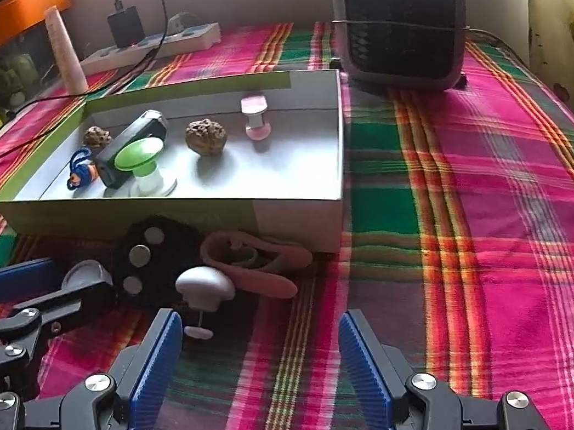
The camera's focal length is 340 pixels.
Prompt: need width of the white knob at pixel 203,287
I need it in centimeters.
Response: 2.0 cm

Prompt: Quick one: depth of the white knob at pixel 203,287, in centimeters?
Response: 14.0 cm

